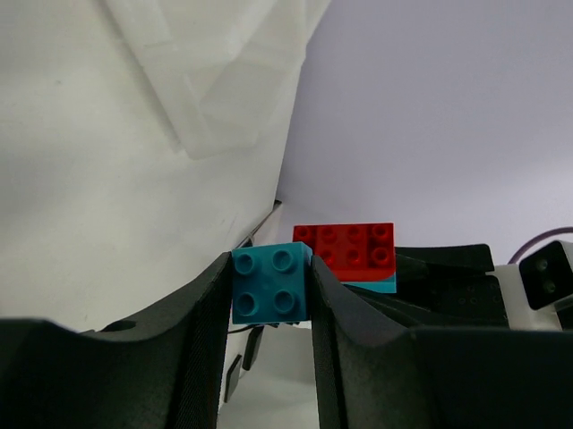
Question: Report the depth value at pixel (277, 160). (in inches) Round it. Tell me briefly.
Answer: Depth: 30 inches.

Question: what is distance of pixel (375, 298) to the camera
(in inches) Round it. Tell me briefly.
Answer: Roughly 9 inches.

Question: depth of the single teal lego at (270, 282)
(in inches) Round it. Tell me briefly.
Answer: 5 inches from the camera.

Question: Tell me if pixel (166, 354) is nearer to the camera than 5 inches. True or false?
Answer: true

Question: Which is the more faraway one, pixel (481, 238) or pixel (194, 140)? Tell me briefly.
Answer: Pixel (481, 238) is deeper.

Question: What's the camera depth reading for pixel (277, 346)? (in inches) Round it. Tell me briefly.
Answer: 49 inches or so.

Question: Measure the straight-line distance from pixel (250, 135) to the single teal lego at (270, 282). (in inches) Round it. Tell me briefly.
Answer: approx 10 inches

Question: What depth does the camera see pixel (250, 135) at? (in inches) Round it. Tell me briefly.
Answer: 14 inches.

